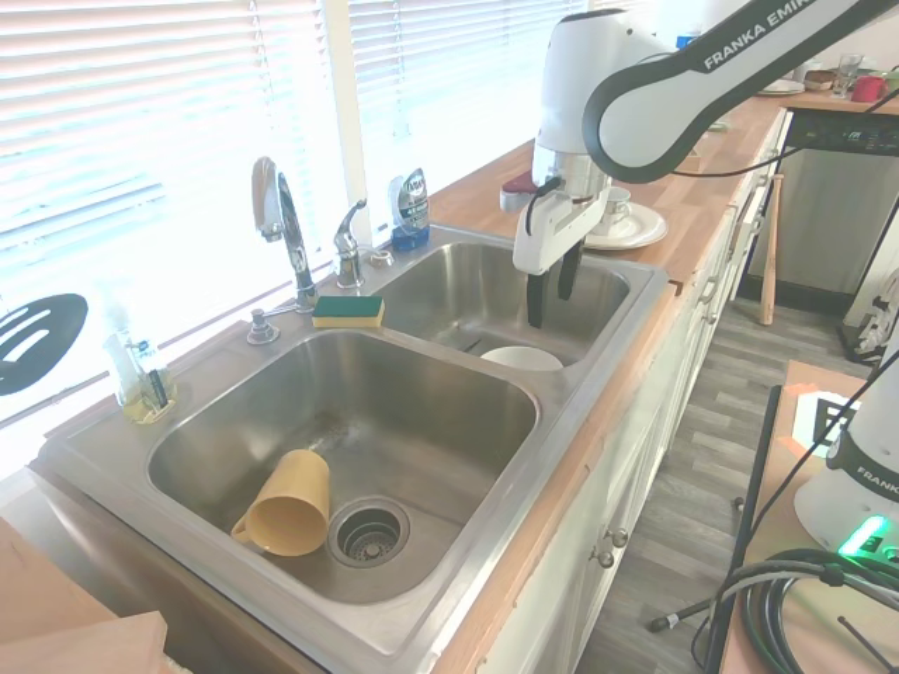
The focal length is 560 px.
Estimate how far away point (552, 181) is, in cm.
61.7
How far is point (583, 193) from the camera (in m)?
0.625
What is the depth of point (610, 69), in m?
0.557
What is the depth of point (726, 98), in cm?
45.0
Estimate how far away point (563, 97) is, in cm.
57.4
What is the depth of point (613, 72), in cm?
55.9
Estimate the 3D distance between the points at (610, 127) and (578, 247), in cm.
26.1
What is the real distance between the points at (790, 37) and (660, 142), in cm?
11.2
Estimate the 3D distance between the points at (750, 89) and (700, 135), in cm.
4.8
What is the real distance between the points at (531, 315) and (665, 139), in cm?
29.3
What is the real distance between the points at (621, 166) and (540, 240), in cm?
12.8
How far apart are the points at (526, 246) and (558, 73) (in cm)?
17.7
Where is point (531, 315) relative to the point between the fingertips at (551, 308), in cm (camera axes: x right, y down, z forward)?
-3.2, 1.1, -3.8
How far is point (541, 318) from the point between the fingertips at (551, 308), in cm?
5.2
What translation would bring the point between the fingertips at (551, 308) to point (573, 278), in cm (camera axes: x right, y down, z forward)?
3.2, -4.1, 0.6
